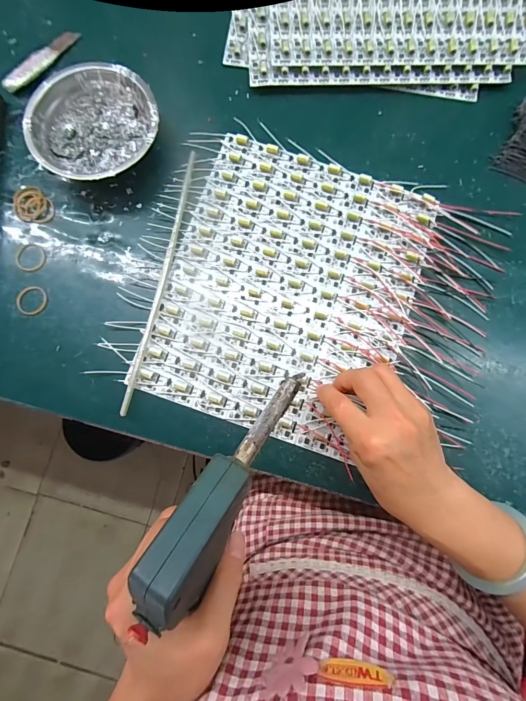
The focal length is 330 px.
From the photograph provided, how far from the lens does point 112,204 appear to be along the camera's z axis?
34.8 cm

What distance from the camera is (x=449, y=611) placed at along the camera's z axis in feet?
0.989

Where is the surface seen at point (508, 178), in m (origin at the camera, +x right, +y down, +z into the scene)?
(0.267, -0.187, 0.358)

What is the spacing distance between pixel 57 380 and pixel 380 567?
364 millimetres

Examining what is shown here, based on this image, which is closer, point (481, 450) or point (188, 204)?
point (481, 450)

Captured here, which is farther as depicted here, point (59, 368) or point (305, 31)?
point (305, 31)

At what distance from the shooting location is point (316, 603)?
0.247m

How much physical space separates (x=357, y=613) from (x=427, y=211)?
37.0 centimetres

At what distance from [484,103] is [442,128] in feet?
0.202

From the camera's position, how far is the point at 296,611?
244 millimetres

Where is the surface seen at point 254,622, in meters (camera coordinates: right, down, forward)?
(-0.006, 0.199, 0.240)

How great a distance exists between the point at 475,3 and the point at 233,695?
667 millimetres

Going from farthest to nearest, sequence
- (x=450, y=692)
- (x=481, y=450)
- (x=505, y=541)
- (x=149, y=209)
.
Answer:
(x=149, y=209) > (x=481, y=450) > (x=505, y=541) > (x=450, y=692)

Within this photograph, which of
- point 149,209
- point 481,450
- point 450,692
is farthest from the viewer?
point 149,209

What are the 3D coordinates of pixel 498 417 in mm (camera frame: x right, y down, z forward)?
(227, 65, 317)

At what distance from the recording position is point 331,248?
0.342m

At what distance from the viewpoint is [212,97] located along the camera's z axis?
14.49 inches

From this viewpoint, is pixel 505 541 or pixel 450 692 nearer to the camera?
pixel 450 692

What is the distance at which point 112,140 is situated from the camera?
13.96 inches

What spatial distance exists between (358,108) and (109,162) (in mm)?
281

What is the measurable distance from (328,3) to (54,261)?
1.336 ft

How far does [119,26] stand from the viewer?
0.382 metres

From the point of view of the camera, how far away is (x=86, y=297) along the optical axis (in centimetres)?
33.1
